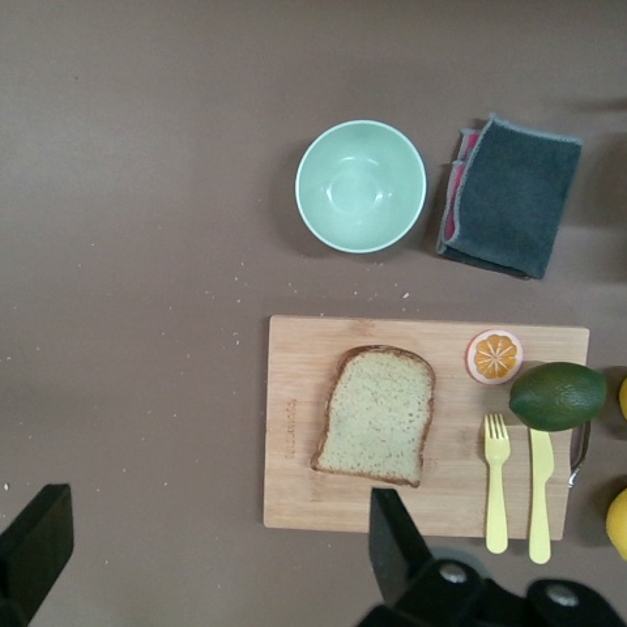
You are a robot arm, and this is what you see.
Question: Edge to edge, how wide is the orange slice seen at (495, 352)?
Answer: 5.7 cm or so.

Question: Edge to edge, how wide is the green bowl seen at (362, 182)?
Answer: 11.9 cm or so.

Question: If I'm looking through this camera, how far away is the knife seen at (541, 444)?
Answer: I'd estimate 52.9 cm.

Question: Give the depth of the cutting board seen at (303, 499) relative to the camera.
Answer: About 55.6 cm from the camera.

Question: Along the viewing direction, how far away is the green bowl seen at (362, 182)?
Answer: Somewhere near 50.2 cm.

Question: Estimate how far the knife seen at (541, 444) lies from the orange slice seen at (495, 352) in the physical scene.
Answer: That's roughly 11.4 cm.

